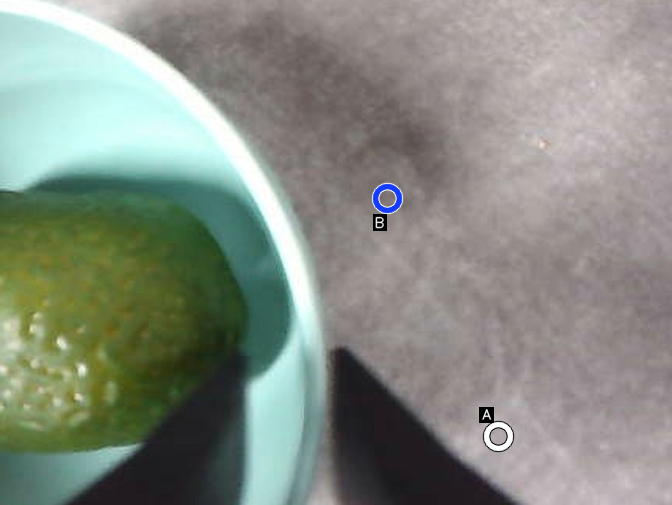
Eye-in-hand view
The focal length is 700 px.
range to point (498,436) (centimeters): 16.0
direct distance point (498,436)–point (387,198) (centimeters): 5.7
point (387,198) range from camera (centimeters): 15.6
